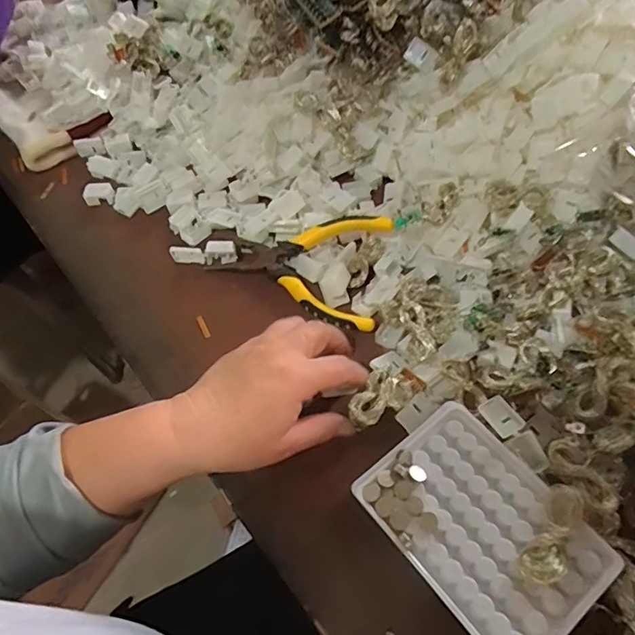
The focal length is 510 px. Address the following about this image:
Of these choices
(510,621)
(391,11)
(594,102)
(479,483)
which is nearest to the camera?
(510,621)

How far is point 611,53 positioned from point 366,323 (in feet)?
0.961

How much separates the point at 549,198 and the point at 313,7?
0.285m

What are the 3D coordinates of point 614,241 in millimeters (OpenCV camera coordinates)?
(227, -58, 390)

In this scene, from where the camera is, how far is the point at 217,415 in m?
0.304

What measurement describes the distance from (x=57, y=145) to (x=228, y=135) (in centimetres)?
17.9

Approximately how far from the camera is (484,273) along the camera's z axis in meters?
0.411

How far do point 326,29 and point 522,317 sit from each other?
30.5 centimetres

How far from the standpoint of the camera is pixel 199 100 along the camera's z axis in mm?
540

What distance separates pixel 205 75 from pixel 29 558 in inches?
19.09

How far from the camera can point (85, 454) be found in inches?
12.12

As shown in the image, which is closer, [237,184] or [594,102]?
[594,102]

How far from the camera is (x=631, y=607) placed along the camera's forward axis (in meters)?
0.289

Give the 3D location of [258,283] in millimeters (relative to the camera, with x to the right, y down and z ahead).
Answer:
(-50, -29, 433)

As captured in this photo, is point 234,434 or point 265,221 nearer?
point 234,434

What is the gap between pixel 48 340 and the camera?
1314mm

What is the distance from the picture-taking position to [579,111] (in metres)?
0.399

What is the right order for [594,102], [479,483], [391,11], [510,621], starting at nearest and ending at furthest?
[510,621] < [479,483] < [594,102] < [391,11]

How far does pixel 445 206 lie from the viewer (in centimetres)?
42.4

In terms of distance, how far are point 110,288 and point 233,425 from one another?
20.9 centimetres

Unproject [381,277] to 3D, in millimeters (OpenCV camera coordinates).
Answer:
(53, -33, 419)

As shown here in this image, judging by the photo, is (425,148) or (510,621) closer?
(510,621)

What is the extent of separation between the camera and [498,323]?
38.8cm
